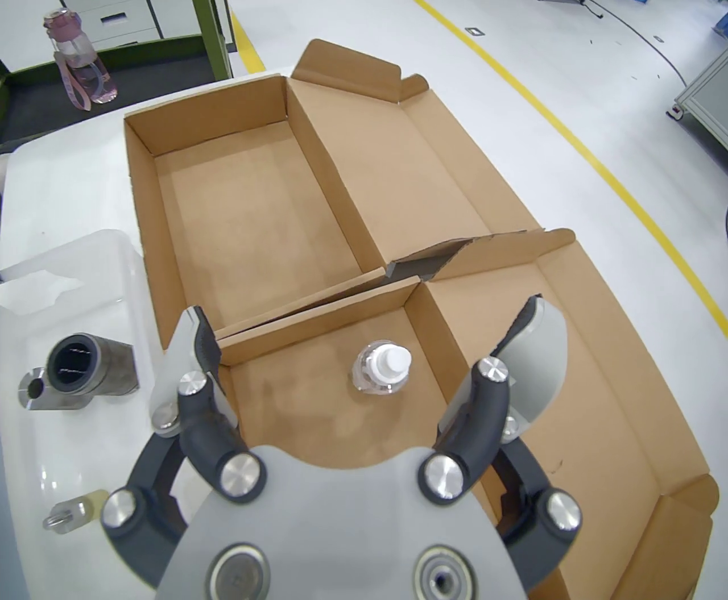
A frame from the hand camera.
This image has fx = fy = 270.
Q1. Looking at this photo, what's the depth of the spot at pixel column 517, row 141? Answer in feet.
A1. 4.5 feet

Q2. what is distance of the spot at pixel column 573, row 211 to the camera
Answer in feet.
A2. 4.0 feet

Q3. What's the depth of the spot at pixel column 91, row 337 in this frame? Answer in feet.
A3. 0.7 feet

Q4. I'm trying to tell which is farther from the camera, the spot at pixel column 544, row 95 or the spot at pixel column 147, row 45.
A4. the spot at pixel column 544, row 95

Q5. Tell me the distance from the viewpoint to the spot at pixel column 466, row 78. Answer in feet.
A5. 5.0 feet

Q6. How far is the spot at pixel column 176, row 100 away from the spot at pixel column 517, row 141? Answer in feet.
A6. 5.2 feet

